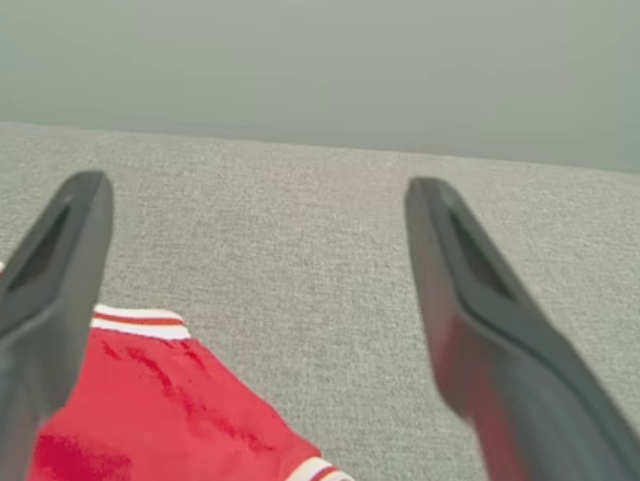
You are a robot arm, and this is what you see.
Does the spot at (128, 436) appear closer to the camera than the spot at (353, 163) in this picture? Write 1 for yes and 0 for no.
1
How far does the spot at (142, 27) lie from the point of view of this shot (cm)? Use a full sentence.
The distance between the lens and the spot at (142, 27) is 61.8 cm.
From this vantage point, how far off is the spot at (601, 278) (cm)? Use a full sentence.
Measured from the camera, the spot at (601, 278) is 38.3 cm away.
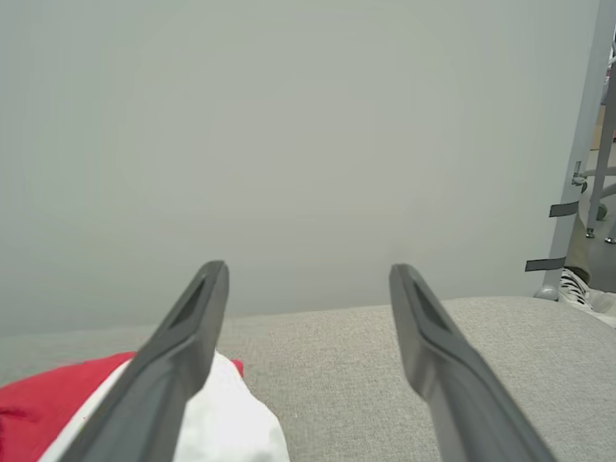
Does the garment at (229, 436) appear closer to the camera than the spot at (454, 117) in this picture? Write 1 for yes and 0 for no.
1
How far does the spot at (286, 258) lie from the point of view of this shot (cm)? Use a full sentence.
The distance between the lens and the spot at (286, 258) is 63.1 cm.
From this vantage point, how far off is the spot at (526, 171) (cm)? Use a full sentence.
Measured from the camera, the spot at (526, 171) is 60.2 cm away.
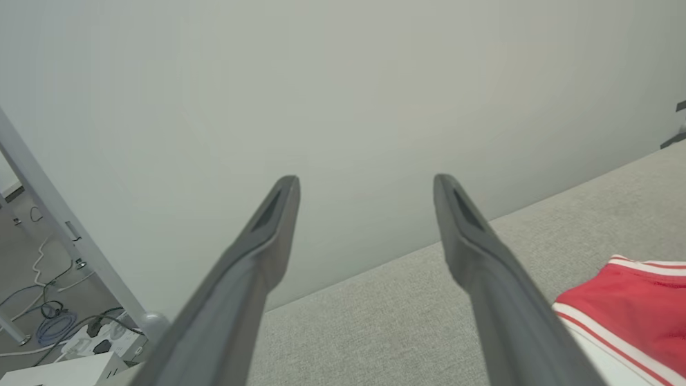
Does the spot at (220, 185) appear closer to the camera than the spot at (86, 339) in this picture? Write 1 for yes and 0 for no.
1
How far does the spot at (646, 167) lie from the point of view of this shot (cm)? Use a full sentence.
The distance between the lens and the spot at (646, 167) is 43.5 cm.
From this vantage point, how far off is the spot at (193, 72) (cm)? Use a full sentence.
Measured from the camera, the spot at (193, 72) is 44.6 cm away.
